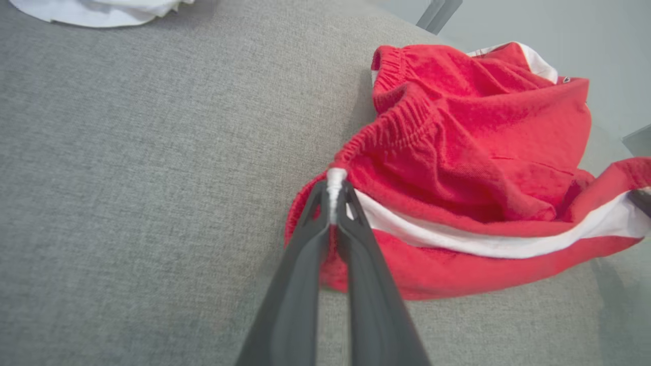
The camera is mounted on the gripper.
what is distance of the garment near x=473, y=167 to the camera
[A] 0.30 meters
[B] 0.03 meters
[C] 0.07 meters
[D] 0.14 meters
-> [D]
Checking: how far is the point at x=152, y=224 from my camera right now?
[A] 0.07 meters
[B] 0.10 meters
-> [B]
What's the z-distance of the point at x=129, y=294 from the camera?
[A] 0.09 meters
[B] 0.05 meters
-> [A]
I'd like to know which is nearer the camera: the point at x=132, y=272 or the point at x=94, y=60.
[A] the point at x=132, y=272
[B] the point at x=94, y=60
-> [A]
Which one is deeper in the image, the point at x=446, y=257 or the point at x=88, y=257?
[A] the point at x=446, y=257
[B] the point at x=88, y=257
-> [A]
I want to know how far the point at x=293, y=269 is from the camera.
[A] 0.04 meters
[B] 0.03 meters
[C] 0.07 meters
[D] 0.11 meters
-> [C]
